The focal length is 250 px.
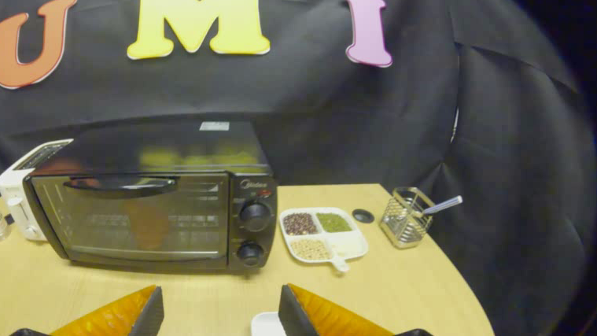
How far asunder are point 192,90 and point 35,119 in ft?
1.520

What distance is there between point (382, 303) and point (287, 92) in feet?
1.905

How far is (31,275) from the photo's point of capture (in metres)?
0.201

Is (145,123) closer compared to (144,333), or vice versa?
(144,333)

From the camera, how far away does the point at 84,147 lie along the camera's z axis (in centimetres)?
28.9

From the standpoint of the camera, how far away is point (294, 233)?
45.3 cm

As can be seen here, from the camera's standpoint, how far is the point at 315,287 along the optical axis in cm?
35.7

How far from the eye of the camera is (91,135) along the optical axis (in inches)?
13.57

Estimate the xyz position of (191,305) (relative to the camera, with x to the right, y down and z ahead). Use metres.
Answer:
(-0.137, 0.219, 0.280)

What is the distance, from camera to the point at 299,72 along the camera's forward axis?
629 millimetres

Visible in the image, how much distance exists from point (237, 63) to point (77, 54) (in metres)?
0.427

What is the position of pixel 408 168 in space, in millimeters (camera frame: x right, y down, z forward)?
(406, -10, 856)

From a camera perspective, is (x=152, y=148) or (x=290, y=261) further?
(x=290, y=261)

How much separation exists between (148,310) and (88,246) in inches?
11.29

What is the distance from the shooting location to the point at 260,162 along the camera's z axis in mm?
294

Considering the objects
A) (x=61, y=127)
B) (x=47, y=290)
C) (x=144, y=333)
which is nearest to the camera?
(x=144, y=333)

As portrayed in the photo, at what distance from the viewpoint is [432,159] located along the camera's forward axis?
87.2cm

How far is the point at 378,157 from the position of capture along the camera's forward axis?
809mm

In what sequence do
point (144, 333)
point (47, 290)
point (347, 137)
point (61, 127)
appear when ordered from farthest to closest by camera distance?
point (347, 137) → point (61, 127) → point (47, 290) → point (144, 333)

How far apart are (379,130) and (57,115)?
36.87 inches

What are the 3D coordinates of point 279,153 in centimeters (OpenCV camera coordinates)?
(-5.1, -4.5, 69.8)

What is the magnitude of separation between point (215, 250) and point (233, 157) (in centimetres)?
15.0

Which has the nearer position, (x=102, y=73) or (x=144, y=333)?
(x=144, y=333)
